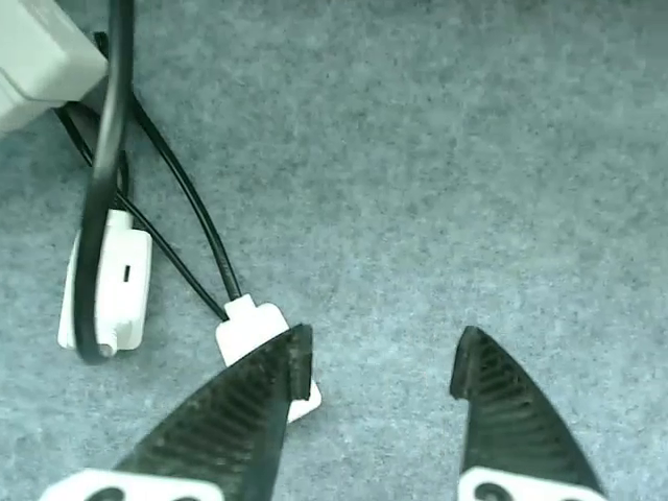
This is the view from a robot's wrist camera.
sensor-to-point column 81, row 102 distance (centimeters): 20.4
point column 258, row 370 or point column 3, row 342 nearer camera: point column 258, row 370
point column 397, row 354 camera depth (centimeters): 22.3
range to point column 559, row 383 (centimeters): 23.1
